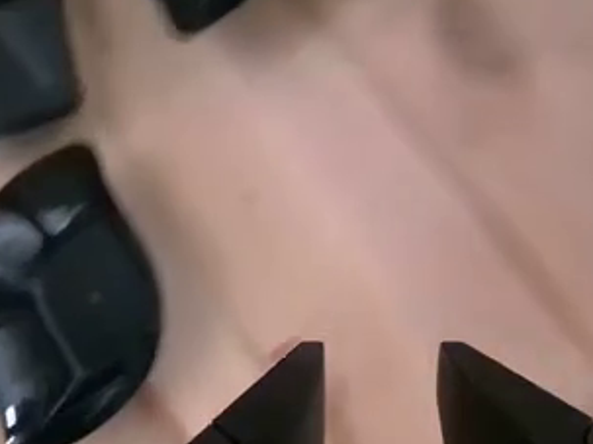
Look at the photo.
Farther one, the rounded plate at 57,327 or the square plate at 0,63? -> square plate
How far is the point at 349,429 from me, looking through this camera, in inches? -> 7.7
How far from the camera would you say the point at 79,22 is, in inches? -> 9.2
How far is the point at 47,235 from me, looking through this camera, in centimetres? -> 20.5
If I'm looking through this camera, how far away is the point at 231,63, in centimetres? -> 20.9
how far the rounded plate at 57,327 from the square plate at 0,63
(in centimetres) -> 10.3
